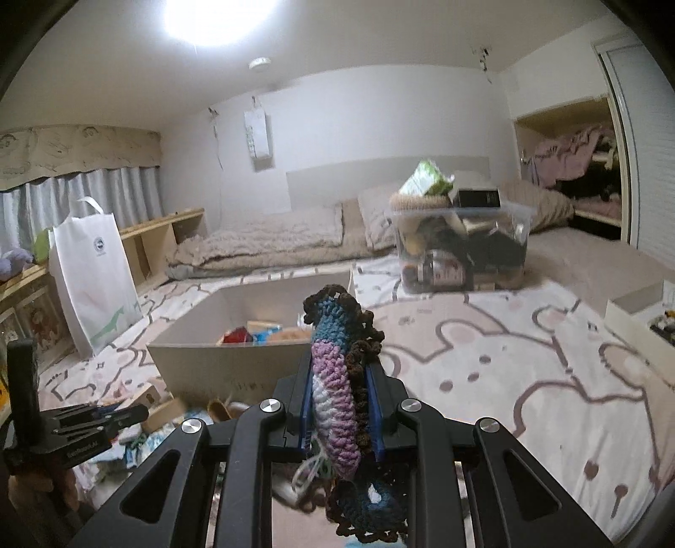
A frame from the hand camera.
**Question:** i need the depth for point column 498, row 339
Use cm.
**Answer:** 37.8

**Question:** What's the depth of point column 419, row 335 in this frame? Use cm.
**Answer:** 45.0

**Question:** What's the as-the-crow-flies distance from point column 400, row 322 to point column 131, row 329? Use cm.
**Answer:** 76.9

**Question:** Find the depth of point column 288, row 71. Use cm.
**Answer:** 97.8

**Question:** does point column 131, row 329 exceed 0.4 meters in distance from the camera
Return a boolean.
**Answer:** true

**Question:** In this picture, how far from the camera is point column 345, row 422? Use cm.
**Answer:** 8.2

